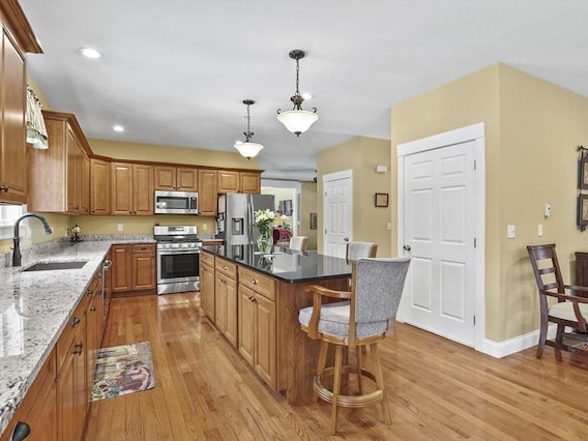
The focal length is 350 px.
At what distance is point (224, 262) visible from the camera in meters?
3.34

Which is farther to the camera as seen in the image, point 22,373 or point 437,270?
point 437,270

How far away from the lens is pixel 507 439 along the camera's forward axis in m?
1.89

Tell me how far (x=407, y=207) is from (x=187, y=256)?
3615 millimetres

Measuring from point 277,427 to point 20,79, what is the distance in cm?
241

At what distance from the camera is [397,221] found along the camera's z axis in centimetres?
409

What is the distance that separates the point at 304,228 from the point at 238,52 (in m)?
7.72

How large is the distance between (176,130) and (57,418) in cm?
468

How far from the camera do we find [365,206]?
19.3 feet

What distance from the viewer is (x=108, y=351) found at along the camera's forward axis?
3256 millimetres

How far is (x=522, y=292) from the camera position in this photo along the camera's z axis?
3205 millimetres

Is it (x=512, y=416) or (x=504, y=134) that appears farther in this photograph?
(x=504, y=134)

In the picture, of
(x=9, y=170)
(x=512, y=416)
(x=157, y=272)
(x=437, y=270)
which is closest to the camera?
(x=9, y=170)

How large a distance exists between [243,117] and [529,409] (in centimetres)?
413

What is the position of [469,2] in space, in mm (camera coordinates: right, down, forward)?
(1125, -1396, 2222)

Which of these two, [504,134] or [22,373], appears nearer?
[22,373]

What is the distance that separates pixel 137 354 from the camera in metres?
3.16

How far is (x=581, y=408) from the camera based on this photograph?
2185 millimetres

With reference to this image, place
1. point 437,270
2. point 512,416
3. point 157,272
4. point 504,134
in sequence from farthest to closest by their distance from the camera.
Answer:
point 157,272
point 437,270
point 504,134
point 512,416

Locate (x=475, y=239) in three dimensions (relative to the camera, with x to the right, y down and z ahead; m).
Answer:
(1.68, 0.18, 3.20)

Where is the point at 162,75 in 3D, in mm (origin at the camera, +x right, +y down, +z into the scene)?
(-1243, -1374, 3355)

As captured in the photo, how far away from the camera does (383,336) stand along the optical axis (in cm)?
208

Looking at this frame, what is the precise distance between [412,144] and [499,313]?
1.91m
